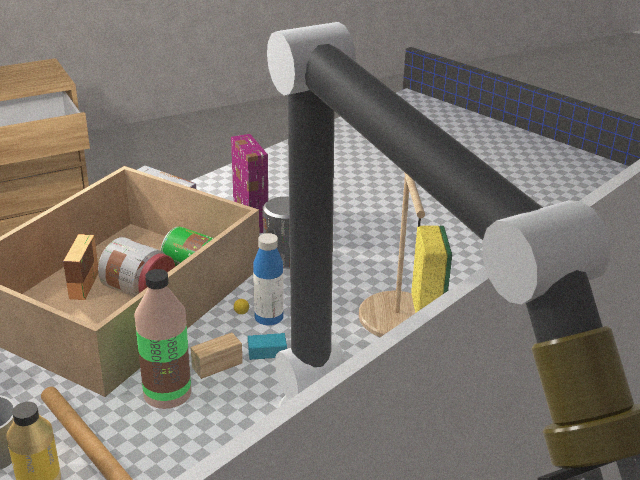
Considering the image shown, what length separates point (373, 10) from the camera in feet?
14.570

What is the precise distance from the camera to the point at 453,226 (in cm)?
173.1

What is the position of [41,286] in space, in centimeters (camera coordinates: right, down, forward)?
(-47.5, 7.9, 153.0)

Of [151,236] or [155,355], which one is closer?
[155,355]

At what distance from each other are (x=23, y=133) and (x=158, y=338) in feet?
5.064

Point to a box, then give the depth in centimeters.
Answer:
(81, 267), 146.8 centimeters

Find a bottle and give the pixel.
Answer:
(268, 281)

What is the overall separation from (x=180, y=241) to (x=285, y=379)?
1.408 ft

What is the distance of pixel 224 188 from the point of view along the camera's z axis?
6.050ft

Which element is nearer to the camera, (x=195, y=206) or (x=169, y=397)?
(x=169, y=397)

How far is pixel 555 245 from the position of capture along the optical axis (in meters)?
0.694

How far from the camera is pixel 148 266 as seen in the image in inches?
56.92

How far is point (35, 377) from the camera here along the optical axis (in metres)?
1.335

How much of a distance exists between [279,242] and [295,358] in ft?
1.387

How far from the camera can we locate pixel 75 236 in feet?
5.201

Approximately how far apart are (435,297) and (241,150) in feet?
1.926

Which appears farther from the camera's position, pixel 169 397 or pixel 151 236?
pixel 151 236

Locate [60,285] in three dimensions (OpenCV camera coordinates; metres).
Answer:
(-0.443, 0.078, 1.533)

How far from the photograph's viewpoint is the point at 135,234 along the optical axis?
1.679 m
